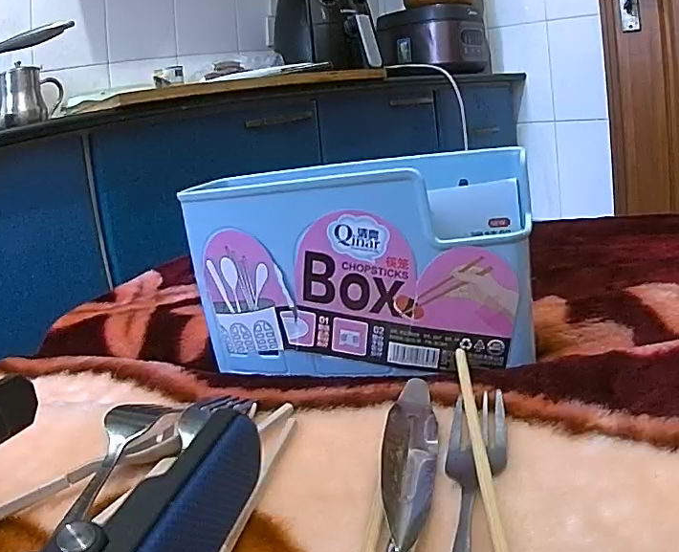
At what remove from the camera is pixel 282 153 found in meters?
1.055

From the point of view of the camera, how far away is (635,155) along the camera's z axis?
1.330 metres

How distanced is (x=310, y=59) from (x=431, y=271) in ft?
3.826

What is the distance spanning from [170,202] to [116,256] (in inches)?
4.96

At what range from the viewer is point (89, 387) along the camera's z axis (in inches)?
13.37

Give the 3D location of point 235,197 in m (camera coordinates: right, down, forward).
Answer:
(-0.056, -0.040, 0.305)

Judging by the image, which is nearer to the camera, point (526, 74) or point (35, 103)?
point (35, 103)

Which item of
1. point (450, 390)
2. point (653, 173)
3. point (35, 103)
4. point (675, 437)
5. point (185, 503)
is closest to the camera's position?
point (185, 503)

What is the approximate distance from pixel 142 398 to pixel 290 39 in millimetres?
1243

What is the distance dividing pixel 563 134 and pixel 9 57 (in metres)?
1.468

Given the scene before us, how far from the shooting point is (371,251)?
287mm

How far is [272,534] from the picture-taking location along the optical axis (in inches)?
7.65

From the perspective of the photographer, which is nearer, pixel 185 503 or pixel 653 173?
pixel 185 503

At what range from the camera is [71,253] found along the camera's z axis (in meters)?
0.805

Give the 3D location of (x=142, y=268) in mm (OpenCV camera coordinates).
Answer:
(-312, -9, 888)

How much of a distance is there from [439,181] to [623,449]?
0.185 meters

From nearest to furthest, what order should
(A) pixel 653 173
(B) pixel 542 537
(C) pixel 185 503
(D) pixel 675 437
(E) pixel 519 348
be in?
(C) pixel 185 503 → (B) pixel 542 537 → (D) pixel 675 437 → (E) pixel 519 348 → (A) pixel 653 173

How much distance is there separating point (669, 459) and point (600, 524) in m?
0.043

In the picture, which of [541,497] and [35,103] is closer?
[541,497]

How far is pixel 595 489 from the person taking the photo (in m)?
0.178

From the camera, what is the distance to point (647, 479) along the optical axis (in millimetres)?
174

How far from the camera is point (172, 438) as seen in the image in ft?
0.811

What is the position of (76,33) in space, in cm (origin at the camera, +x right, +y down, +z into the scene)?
(-65.3, -53.8, 120.6)
